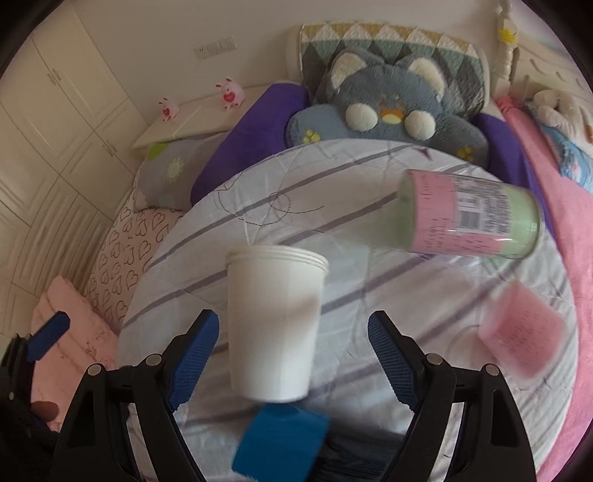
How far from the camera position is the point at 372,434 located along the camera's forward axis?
124mm

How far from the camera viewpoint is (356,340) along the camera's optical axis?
0.162 metres

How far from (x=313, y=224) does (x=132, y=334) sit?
23.7 cm

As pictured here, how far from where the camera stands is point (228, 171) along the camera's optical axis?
0.515 metres

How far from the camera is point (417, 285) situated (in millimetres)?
168

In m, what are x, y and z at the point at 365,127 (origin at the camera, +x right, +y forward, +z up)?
(0.214, 0.573, 0.371)

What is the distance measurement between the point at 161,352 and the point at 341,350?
17.4 cm

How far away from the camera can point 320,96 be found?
65.2 centimetres

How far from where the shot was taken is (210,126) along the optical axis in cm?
86.7

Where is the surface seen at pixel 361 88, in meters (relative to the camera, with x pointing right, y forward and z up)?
(0.206, 0.525, 0.490)

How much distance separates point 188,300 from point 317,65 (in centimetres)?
83.4

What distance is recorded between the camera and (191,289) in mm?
213

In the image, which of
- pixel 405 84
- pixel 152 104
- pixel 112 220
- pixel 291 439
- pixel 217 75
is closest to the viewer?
pixel 291 439

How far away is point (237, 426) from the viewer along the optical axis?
14.7 cm

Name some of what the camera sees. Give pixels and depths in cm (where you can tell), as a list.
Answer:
- pink-and-green canister (471,215): 12.4 cm
- blurred pink cup (519,334)
- white paper cup (274,326): 12.6 cm
- striped table (371,297): 17.4 cm
- blue-and-black can (282,441): 9.5 cm

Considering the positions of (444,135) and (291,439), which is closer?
(291,439)

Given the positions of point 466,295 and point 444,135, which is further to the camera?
point 444,135

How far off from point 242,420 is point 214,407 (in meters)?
0.028
